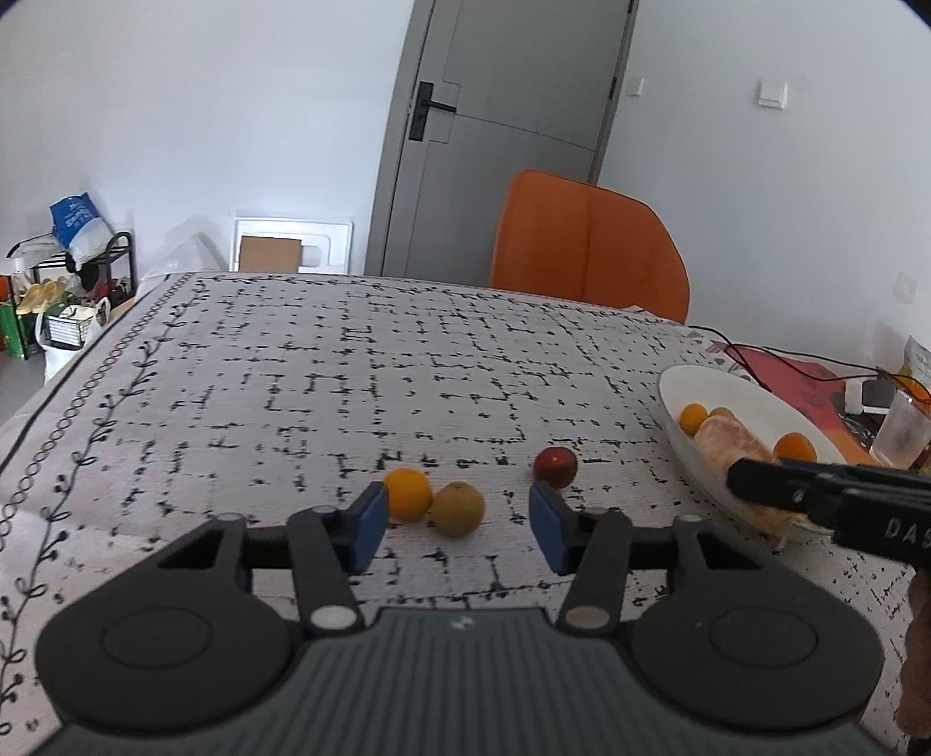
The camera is 16.1 centimetres above the table.
